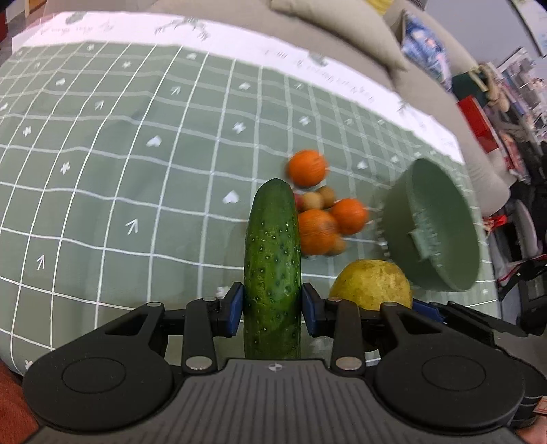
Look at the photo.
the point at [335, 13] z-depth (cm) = 49.5
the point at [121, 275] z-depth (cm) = 19.1
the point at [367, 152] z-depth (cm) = 38.9
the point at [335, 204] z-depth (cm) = 28.8
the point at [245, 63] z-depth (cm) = 36.5
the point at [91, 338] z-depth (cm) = 6.0
